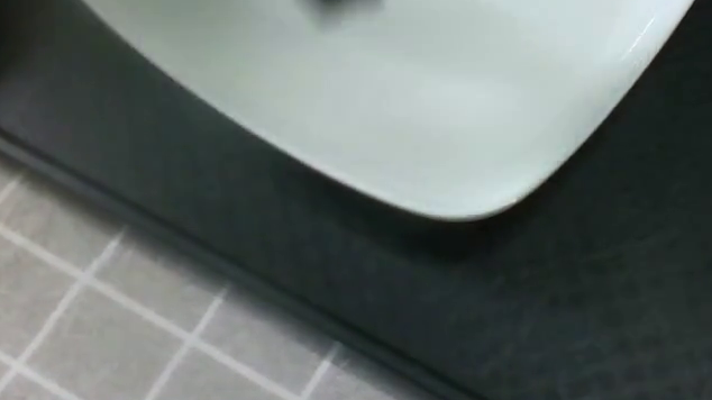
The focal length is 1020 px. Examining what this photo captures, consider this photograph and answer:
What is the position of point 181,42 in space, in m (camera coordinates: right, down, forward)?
(-0.070, -0.064, 0.423)

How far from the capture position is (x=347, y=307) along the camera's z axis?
14.95 inches

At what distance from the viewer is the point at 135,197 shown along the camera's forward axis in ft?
1.336

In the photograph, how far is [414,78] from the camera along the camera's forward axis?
412mm

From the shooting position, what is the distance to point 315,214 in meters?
0.397

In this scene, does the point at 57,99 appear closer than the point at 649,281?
No

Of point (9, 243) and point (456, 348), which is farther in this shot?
point (9, 243)

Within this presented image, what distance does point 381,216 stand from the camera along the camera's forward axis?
394 millimetres

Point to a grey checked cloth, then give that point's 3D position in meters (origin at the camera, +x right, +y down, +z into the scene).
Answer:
[67,367], at (-0.103, 0.061, 0.384)

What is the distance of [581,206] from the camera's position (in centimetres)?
38.8

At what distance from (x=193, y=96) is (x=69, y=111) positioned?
1.95 inches

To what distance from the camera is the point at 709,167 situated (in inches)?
15.37

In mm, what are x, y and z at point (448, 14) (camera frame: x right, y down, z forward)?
(39, -78, 423)

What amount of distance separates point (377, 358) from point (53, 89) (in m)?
0.177

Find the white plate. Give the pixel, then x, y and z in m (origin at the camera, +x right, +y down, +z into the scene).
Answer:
(450,42), at (0.039, -0.065, 0.418)

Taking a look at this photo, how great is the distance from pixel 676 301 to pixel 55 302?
0.758 ft

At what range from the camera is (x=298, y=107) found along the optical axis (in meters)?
0.407

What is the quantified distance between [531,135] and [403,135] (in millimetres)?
50
